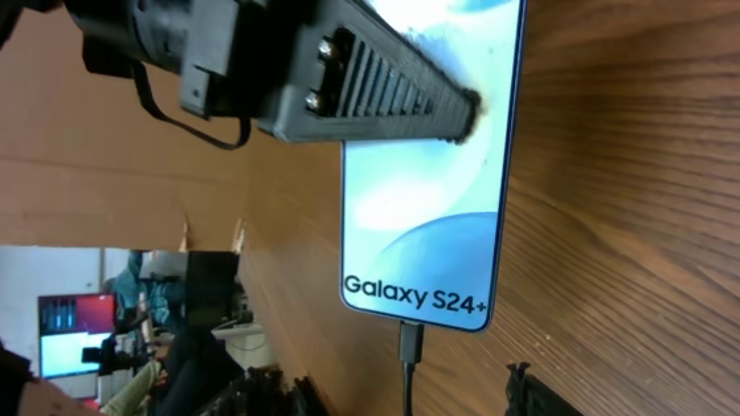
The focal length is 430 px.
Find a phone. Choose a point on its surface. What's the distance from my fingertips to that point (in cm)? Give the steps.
Where the fingertips would meet: pixel (396, 394), depth ≈ 9.5 cm
Phone: pixel (422, 186), depth ≈ 18.8 cm
Ahead = object depth - fingertip depth = 18.8 - 9.5 = 9.3 cm
Right of the fingertips ≈ 1.1 cm
Down from the fingertips ≈ -5.7 cm
Straight-line distance = √(ahead² + right² + down²) = √(9.3² + 1.1² + (-5.7)²) = 11.0 cm
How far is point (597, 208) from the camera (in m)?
0.26
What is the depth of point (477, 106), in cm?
17.1
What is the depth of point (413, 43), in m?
0.18
